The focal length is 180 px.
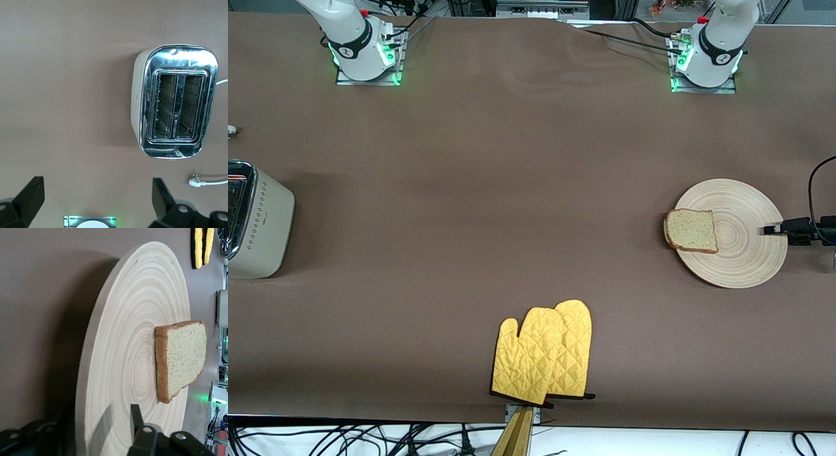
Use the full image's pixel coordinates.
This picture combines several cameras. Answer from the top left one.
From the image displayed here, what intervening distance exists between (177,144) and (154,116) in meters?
0.086

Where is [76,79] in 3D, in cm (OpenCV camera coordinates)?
(-11.2, -10.2, 54.2)

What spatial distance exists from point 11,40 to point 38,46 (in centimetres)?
7.6

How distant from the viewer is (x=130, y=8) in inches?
19.43

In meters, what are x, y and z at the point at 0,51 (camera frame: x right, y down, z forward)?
(-0.321, -0.177, 0.512)

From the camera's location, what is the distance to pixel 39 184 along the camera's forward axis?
13.9 centimetres

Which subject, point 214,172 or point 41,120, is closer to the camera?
point 41,120

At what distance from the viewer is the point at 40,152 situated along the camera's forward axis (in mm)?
604

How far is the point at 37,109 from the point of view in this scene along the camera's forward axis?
1.845 feet

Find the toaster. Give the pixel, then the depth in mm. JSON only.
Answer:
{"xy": [174, 102], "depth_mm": 387}

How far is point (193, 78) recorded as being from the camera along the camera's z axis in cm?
40.7

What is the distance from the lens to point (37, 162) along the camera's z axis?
0.614 metres

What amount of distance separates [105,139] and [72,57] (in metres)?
0.271

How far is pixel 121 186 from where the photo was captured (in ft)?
2.145

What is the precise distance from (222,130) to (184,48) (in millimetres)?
378

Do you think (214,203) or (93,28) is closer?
(93,28)

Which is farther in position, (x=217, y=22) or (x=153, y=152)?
(x=217, y=22)

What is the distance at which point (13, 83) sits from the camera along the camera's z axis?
537 mm
